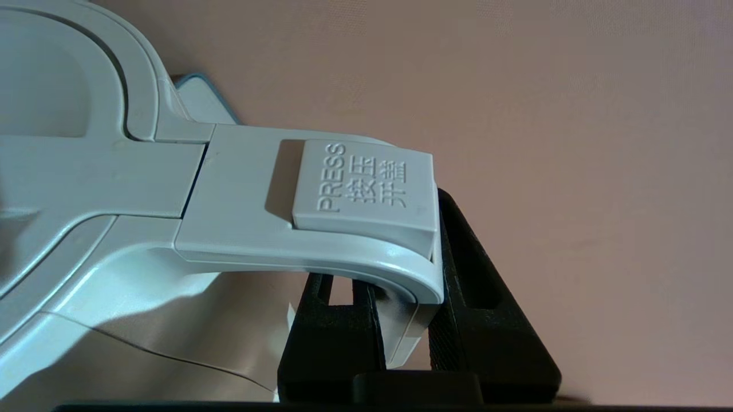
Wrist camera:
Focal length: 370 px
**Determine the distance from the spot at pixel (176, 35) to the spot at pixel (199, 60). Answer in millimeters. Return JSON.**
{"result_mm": 22}

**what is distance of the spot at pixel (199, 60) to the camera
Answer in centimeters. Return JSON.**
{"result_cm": 28.0}

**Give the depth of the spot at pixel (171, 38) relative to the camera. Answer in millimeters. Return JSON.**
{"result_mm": 271}

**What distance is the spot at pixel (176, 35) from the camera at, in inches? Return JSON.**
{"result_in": 10.6}

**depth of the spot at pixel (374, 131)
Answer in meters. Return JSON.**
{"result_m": 0.293}

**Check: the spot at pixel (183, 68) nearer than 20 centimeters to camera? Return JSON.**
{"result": false}

